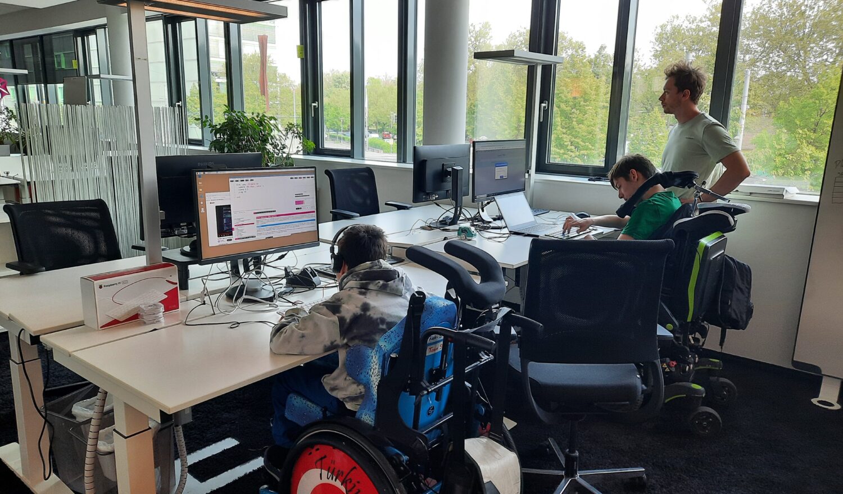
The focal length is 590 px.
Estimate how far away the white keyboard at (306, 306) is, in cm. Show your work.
Endpoints: (277, 311), (329, 298)
Actual span ≈ 19.5 cm
Span in the image = √((329 − 277)² + (311 − 298)²) = 54 px
Depth = focal length × actual span / span in the image = 590 × 19.5 / 54 = 213.1 cm
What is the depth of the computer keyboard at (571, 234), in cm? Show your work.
Endpoints: (540, 236), (601, 234)
Actual span ≈ 35.5 cm
Span in the image = √((601 − 540)² + (236 − 234)²) = 61 px
Depth = focal length × actual span / span in the image = 590 × 35.5 / 61 = 343.4 cm
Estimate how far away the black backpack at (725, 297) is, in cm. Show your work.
Endpoints: (745, 263), (723, 329)
Actual span ≈ 31.8 cm
Span in the image = √((745 − 723)² + (329 − 263)²) = 70 px
Depth = focal length × actual span / span in the image = 590 × 31.8 / 70 = 268.0 cm
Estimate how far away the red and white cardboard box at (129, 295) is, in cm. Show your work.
Endpoints: (82, 305), (178, 287)
Actual span ≈ 32.0 cm
Span in the image = √((178 − 82)² + (305 − 287)²) = 98 px
Depth = focal length × actual span / span in the image = 590 × 32.0 / 98 = 192.7 cm
